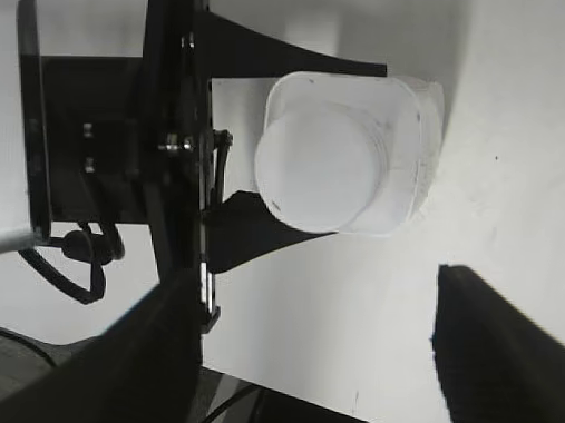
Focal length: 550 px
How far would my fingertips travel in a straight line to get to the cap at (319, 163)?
approx 6.0 cm
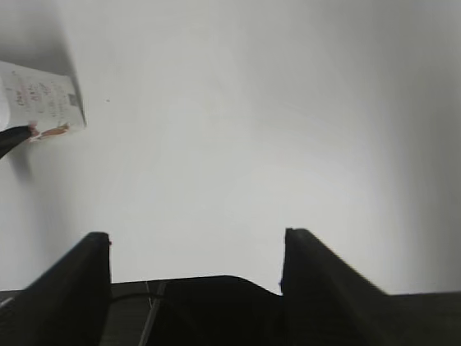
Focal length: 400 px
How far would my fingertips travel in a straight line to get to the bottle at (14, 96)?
approx 24.8 cm
